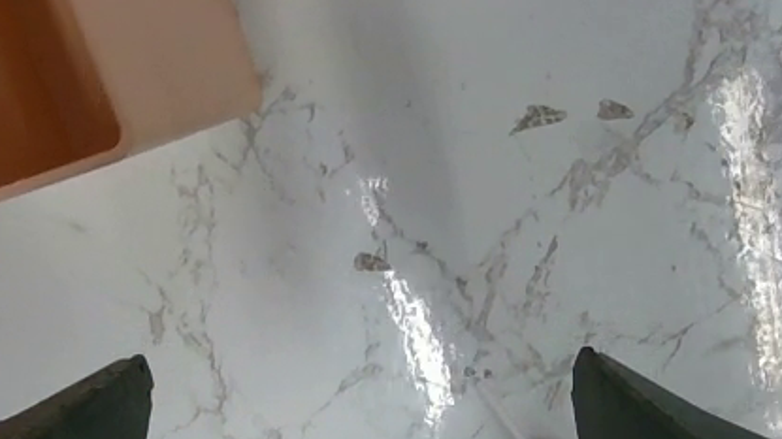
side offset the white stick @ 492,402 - Right: 4.1 centimeters.
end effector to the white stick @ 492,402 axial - 3.6 centimeters.
